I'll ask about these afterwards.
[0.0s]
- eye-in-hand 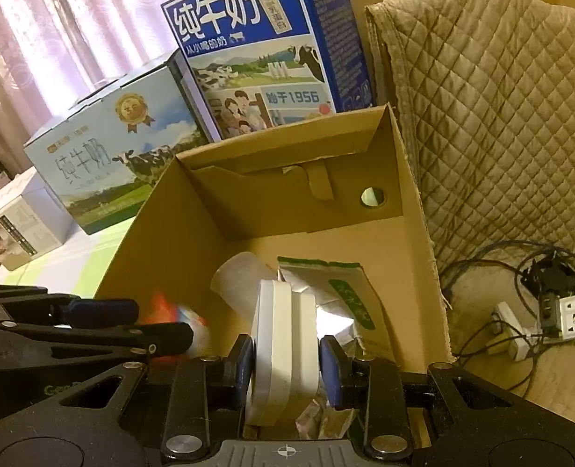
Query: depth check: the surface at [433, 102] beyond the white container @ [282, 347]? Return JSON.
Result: {"estimate": true}
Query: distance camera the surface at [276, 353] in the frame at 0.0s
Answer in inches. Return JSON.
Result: {"estimate_in": 4.9}
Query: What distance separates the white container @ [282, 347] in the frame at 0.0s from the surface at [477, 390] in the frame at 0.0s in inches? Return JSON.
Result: {"estimate_in": 2.9}
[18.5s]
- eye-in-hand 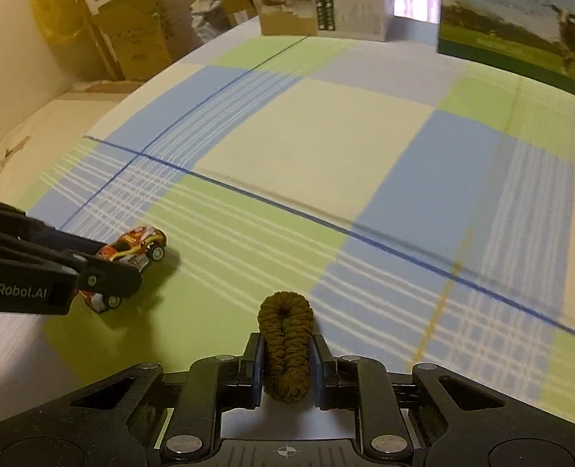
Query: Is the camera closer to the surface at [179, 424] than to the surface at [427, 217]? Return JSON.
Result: {"estimate": true}
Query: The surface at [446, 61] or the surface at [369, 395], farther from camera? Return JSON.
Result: {"estimate": "surface at [446, 61]"}
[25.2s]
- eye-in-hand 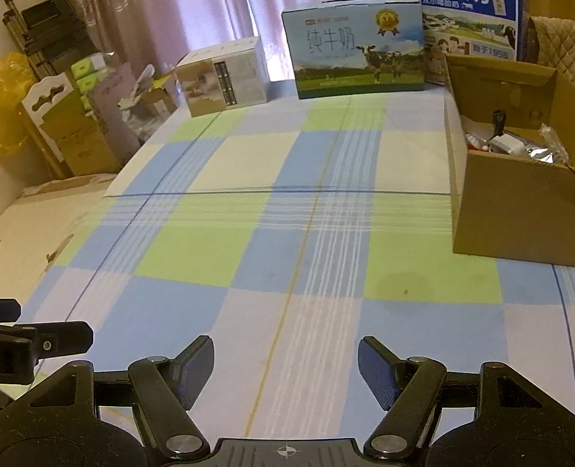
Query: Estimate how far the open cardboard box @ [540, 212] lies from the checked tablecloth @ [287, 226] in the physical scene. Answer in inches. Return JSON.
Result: {"estimate_in": 11.6}
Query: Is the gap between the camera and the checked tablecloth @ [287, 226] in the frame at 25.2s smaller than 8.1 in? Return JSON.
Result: {"estimate": false}
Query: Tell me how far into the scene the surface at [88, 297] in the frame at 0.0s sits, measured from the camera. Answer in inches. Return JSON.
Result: {"estimate_in": 16.8}
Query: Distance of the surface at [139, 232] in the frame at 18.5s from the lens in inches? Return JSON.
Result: {"estimate_in": 7.9}
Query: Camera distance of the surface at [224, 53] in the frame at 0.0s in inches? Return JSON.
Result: {"estimate_in": 15.6}
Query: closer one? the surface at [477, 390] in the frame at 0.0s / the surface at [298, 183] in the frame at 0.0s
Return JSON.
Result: {"estimate": "surface at [477, 390] in the frame at 0.0s"}
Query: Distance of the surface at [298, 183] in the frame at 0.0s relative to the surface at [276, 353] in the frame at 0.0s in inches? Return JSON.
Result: {"estimate_in": 9.2}
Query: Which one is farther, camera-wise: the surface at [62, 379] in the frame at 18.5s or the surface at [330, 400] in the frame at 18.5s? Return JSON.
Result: {"estimate": "surface at [62, 379] in the frame at 18.5s"}
